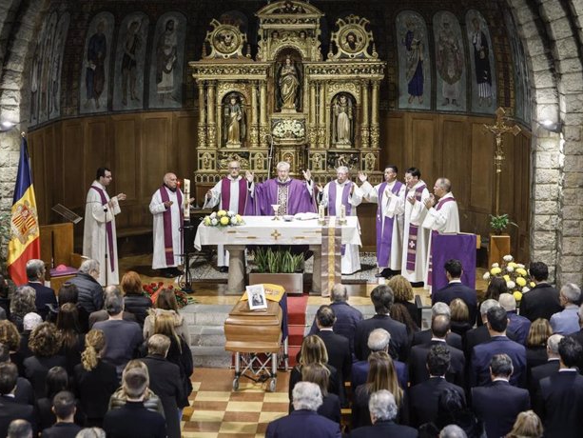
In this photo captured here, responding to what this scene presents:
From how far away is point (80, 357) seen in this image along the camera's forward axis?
34.6 feet

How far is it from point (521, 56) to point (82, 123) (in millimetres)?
7907

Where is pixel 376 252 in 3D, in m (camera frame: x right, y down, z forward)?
(1.50, 0.60, 19.91)

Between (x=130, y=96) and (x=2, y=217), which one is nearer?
(x=2, y=217)

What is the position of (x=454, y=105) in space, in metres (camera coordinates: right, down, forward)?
(2.93, -2.04, 20.17)

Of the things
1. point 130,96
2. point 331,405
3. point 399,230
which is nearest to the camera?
point 331,405

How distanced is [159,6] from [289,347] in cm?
845

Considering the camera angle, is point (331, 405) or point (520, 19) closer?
point (331, 405)

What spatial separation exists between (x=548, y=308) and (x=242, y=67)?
31.8ft

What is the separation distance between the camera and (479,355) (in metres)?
10.1

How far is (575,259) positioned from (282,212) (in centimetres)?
459

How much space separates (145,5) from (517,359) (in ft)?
40.8

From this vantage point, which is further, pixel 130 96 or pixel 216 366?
pixel 130 96

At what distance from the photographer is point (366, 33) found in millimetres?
20162

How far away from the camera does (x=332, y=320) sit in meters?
10.5

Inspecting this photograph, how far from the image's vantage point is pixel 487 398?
9.10 meters

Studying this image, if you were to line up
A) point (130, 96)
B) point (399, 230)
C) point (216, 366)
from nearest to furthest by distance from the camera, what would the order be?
point (216, 366)
point (399, 230)
point (130, 96)

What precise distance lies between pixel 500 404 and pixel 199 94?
12.6 metres

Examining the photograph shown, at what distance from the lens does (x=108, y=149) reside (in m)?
20.7

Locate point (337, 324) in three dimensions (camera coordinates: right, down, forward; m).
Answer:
(0.46, 1.06, 11.27)

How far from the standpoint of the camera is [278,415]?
1244 cm

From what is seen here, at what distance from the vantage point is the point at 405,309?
36.7 feet

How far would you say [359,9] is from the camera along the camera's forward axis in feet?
68.0
